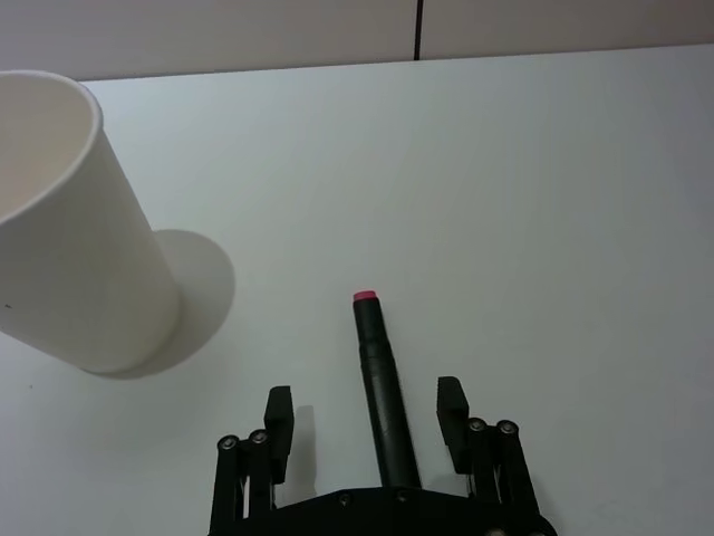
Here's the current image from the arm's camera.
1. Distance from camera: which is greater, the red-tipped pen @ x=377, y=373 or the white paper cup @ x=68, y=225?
I think the red-tipped pen.
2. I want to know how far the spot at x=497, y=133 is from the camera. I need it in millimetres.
Roughly 310 millimetres from the viewpoint.
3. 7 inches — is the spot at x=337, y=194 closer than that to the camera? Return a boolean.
False
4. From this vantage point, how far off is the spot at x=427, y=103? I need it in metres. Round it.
Estimated at 0.33 metres.
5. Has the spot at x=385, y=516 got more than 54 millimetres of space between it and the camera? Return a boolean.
True
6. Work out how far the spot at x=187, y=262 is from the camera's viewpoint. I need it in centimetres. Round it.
Maybe 26 centimetres.
